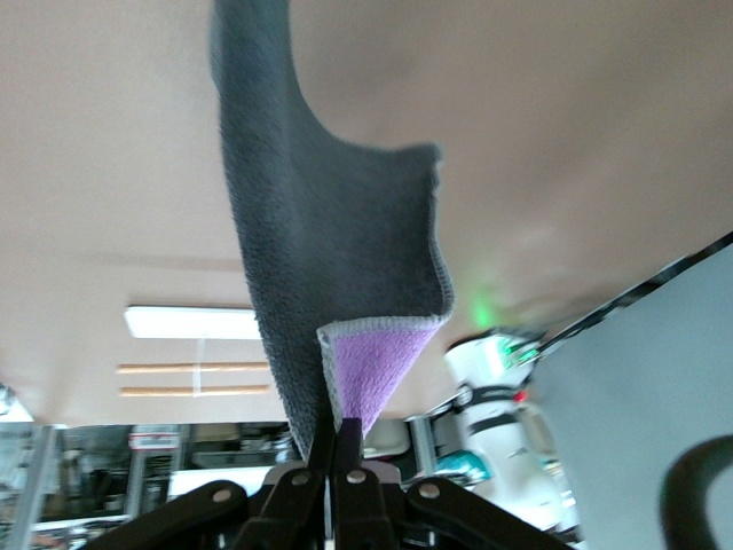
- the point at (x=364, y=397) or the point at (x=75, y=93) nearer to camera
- the point at (x=364, y=397)
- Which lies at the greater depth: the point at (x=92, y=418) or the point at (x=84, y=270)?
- the point at (x=92, y=418)
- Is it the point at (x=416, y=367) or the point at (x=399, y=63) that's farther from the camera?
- the point at (x=416, y=367)
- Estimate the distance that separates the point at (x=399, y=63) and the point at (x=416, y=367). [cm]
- 81.2 cm
